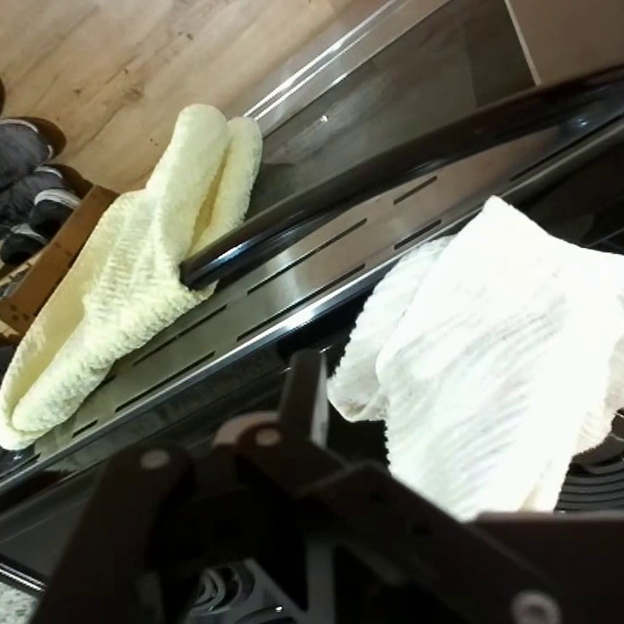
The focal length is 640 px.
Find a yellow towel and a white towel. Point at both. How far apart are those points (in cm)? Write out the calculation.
Yellow towel: pixel (121, 297), depth ≈ 48.1 cm
White towel: pixel (522, 332), depth ≈ 32.6 cm
Difference in the image plane ≈ 26.9 cm
Depth difference = 48.1 - 32.6 = 15.5 cm
Distance = sqrt(difference in the image plane^2 + depth difference^2) = sqrt(26.9^2 + 15.5^2) = 31.0 cm
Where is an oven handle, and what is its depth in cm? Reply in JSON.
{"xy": [541, 107], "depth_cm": 37.2}
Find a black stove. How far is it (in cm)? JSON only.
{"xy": [622, 150], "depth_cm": 34.4}
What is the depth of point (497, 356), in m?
0.332
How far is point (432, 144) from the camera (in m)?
0.400
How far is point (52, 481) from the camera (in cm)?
55.8
